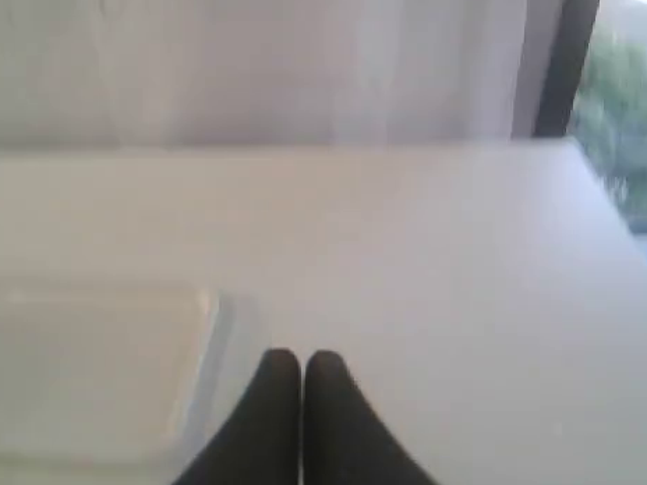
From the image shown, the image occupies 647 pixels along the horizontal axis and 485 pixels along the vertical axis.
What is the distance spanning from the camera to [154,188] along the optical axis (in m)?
0.71

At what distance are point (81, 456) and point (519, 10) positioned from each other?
1.853 feet

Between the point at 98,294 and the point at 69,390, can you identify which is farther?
the point at 98,294

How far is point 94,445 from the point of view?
0.46 metres

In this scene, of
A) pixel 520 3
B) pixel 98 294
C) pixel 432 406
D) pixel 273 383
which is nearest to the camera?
pixel 273 383

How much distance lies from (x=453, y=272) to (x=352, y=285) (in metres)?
0.09

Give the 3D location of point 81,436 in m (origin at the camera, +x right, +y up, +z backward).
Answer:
(-0.163, -0.131, -0.460)

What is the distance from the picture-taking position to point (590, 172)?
71.4 cm

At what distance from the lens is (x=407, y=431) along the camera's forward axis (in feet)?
1.52

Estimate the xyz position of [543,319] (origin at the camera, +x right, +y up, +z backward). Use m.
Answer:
(0.170, -0.060, -0.545)

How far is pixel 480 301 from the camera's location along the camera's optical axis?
56.4 cm

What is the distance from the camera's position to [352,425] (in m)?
0.09

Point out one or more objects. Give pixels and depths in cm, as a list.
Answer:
- white tray (57, 364): 51.2 cm

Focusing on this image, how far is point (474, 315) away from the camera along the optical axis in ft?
1.81

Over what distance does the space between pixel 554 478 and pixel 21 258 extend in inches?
18.74

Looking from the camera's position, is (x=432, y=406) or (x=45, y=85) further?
(x=45, y=85)

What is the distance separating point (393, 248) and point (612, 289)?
0.592ft

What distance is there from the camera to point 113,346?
0.53 meters
